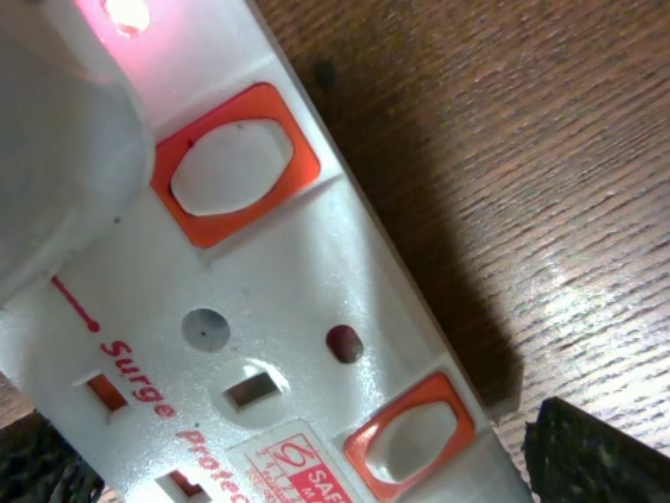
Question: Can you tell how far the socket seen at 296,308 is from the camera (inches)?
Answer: 2.7in.

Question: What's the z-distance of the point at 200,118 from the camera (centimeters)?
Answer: 6.0cm.

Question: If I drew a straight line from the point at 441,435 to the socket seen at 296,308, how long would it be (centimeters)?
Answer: 3.5cm.

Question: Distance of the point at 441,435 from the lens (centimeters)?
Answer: 7.8cm.

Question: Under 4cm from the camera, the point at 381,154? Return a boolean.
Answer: False

